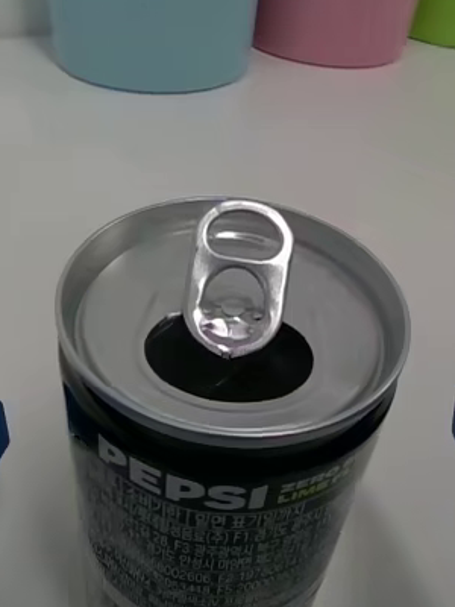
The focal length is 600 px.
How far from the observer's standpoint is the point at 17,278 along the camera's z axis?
238mm

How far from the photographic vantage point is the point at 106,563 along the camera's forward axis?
0.342 ft

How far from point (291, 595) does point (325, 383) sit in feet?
0.145

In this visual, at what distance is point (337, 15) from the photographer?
44.2 centimetres

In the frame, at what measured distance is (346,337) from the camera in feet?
0.297

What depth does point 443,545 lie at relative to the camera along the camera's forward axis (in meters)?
0.167

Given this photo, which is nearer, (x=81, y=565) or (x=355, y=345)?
(x=355, y=345)

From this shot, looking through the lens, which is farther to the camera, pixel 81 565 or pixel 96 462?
pixel 81 565

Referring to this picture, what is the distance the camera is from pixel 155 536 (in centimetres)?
8.9

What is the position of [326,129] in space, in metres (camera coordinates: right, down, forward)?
(0.065, -0.113, 0.377)

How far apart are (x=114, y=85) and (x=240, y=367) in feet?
1.184

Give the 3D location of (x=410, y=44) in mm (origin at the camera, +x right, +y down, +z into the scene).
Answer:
(172, -242, 534)

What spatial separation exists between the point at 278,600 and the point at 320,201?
227mm

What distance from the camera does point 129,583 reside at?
0.102 metres

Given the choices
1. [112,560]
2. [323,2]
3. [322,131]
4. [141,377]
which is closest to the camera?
[141,377]

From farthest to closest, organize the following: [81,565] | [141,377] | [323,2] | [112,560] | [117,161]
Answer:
[323,2], [117,161], [81,565], [112,560], [141,377]

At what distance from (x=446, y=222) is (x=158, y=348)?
0.245 m

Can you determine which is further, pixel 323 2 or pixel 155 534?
pixel 323 2

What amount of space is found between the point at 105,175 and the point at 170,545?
25.0cm

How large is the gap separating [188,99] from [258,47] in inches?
5.01

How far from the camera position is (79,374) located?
8.0cm

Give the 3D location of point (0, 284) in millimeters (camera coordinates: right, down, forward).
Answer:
(-89, -8, 235)

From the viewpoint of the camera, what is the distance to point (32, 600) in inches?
5.90
